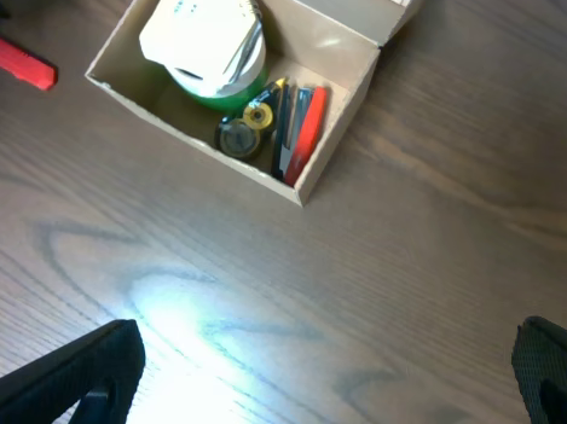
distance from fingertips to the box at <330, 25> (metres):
0.29
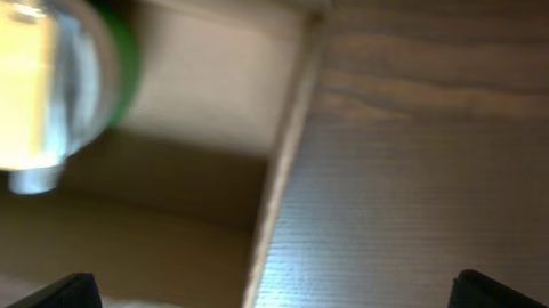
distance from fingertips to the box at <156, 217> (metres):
0.17
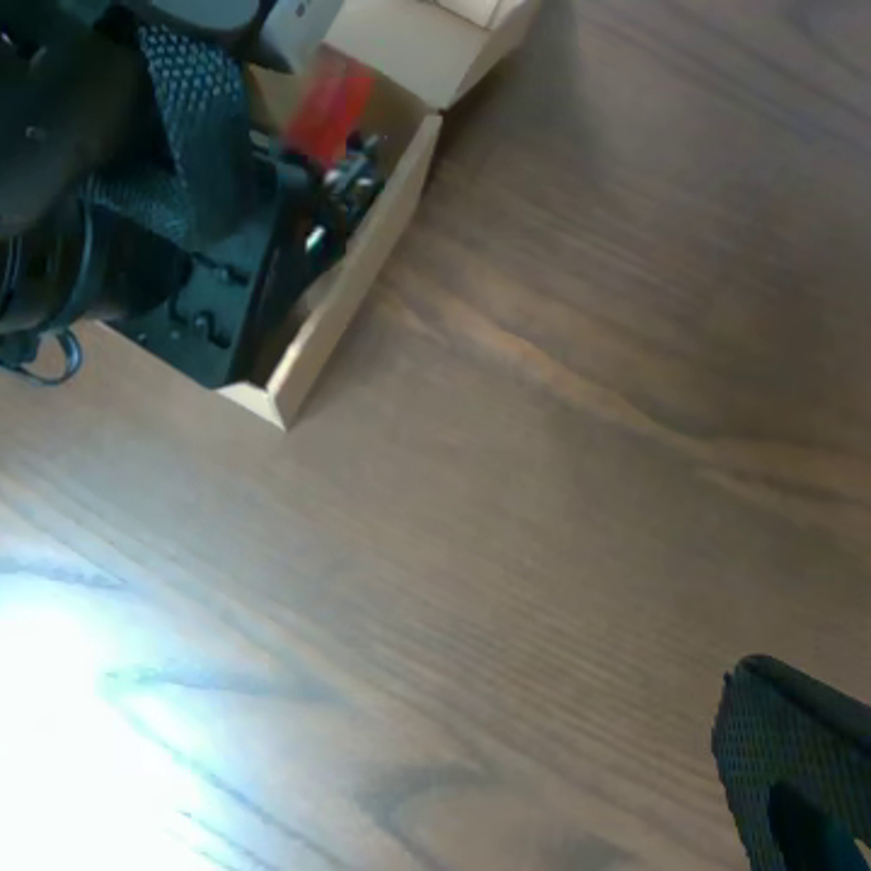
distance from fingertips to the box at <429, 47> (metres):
0.33
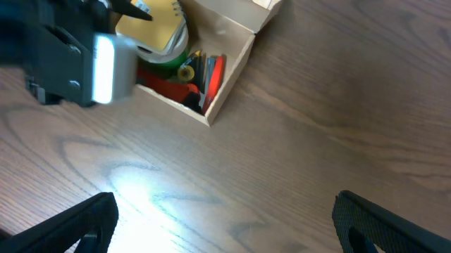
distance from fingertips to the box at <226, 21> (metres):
0.29
